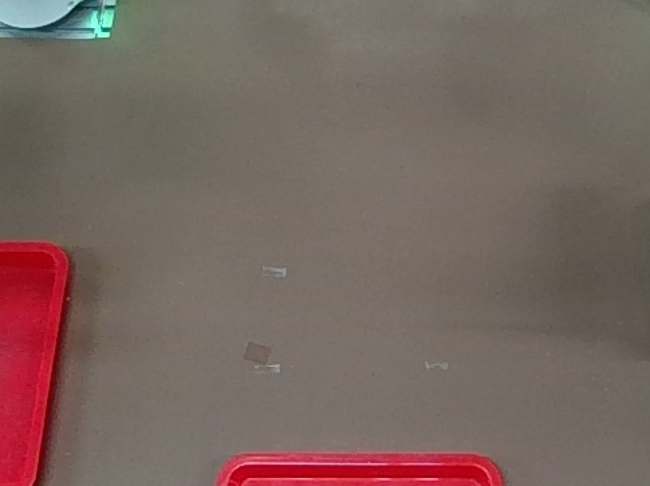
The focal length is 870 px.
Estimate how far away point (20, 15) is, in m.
1.253
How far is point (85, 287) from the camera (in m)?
1.142
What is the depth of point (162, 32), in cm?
126.7
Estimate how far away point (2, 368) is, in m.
1.100
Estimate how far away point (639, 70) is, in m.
1.242
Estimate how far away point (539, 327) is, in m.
1.124
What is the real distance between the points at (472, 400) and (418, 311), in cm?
13.7
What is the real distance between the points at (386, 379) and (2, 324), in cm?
49.8
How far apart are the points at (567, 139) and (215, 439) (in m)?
0.623
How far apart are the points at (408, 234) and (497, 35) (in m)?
0.339
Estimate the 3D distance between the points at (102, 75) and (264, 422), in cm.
56.4
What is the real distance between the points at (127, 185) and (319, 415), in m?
0.419
